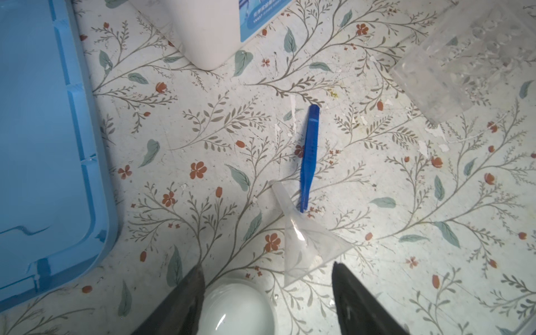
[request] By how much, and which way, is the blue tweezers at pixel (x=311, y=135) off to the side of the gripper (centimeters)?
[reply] The lateral offset of the blue tweezers at pixel (x=311, y=135) from the gripper fingertips is 4.4 cm to the right.
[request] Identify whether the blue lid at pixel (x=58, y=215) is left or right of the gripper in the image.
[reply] With respect to the fingers, the blue lid at pixel (x=58, y=215) is located on the left.
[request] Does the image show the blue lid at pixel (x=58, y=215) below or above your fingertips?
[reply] In the image, the blue lid at pixel (x=58, y=215) is above the fingertips.
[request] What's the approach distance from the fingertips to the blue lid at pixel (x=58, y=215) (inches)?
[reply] The gripper's remaining advance to be level with the blue lid at pixel (x=58, y=215) is 2.8 in.
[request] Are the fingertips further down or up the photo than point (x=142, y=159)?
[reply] The fingertips are further down in the photo.
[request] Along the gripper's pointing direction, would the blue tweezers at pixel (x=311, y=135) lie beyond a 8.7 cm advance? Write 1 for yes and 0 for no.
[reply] 1
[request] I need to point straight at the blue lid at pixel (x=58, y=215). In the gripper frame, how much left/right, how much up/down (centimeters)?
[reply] The in-plane displacement from the gripper axis to the blue lid at pixel (x=58, y=215) amounts to 18.2 cm to the left and 2.1 cm down.
